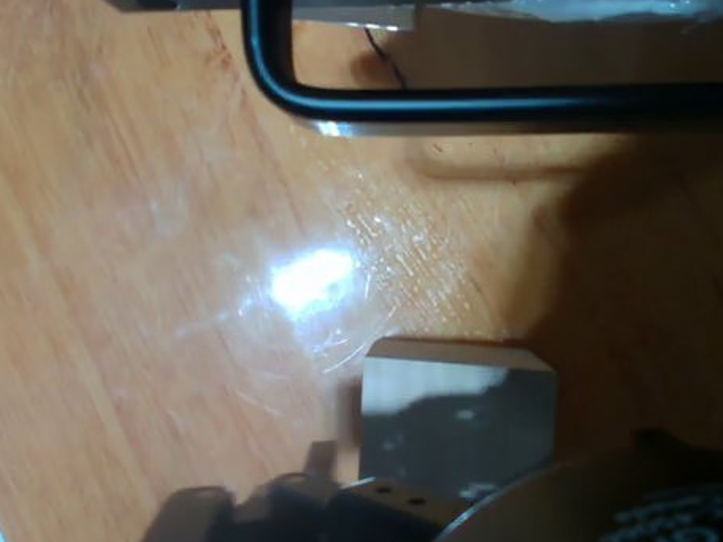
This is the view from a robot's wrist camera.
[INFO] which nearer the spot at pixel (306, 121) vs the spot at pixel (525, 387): the spot at pixel (306, 121)
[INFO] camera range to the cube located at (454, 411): 21.7 centimetres
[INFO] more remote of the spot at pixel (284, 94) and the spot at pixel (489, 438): the spot at pixel (489, 438)
